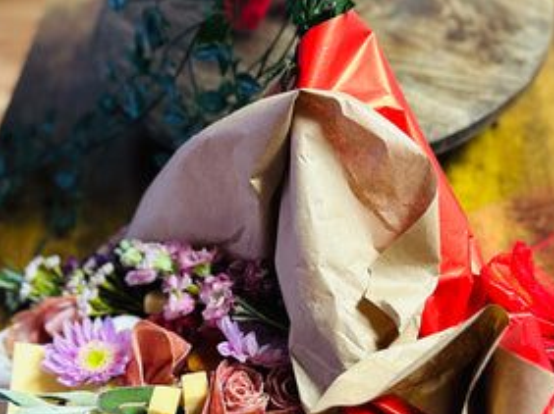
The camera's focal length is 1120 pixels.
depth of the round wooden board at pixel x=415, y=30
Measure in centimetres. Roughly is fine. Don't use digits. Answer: Eighty-one centimetres
